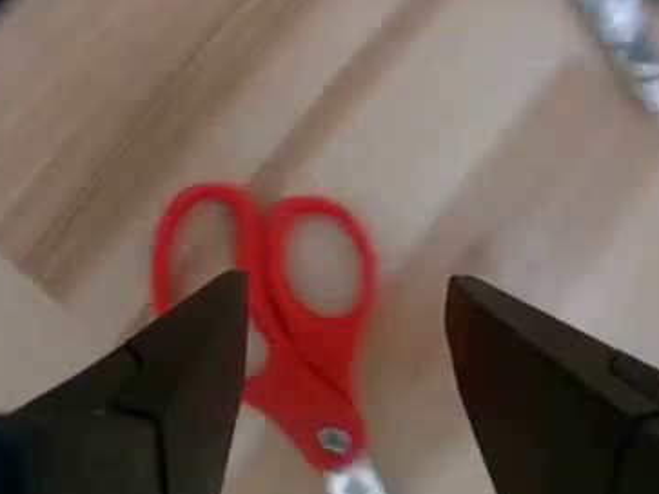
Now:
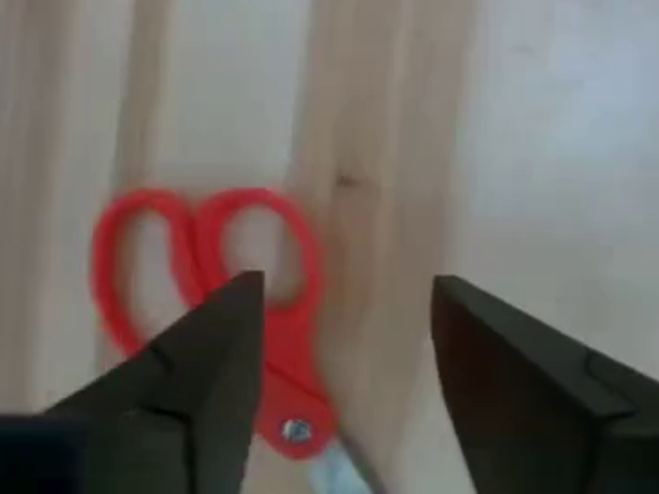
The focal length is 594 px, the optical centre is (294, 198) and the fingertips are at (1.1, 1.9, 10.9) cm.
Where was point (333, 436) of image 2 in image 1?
[363, 448]
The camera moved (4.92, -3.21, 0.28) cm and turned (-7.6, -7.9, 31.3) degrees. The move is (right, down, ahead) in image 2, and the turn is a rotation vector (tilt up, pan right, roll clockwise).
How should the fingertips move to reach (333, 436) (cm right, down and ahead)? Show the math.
Same point in image 1: (363, 448)
Lens distortion: small
With the camera's turn undone = (363, 448) rotated by (7.6, 7.9, -31.3) degrees = (540, 278)
Disparity in x = 540 − 333 = 207 px
Pixels from centre = 540 − 294 = 246 px
Depth = (focal length × move right − pixels from centre × move ahead) / disparity = (594 × 4.92 − 246 × 0.28) / 207 = (2922.48 − 68.88) / 207 = 2853.6 / 207 = 13.8 cm
Right of the camera = (x − centre x) × depth / focal length = (333 − 294) × 13.8 / 594 = 0.9 cm
Down from the camera = (y − centre y) × depth / focal length = (436 − 198) × 13.8 / 594 = 5.5 cm
Offset = (right, down, depth) − fingertips = (0.9, 5.5, 13.8) − (1.1, 1.9, 10.9) = (-0.2, 3.6, 2.9) cm
If I closed now, would that point be between the fingertips? no
